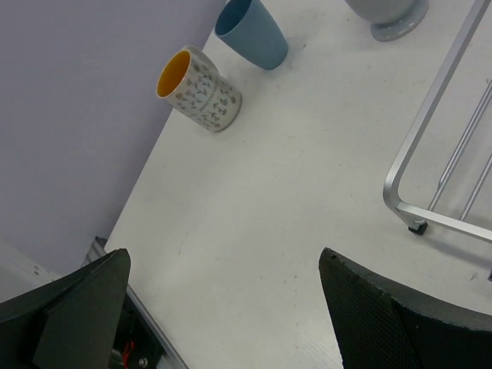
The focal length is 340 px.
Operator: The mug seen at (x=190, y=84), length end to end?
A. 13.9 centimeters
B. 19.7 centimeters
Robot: A. 13.9 centimeters
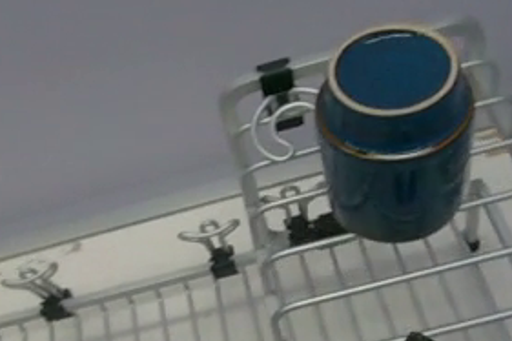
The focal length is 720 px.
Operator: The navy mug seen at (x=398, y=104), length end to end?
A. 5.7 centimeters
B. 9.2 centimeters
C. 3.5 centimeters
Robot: B. 9.2 centimeters
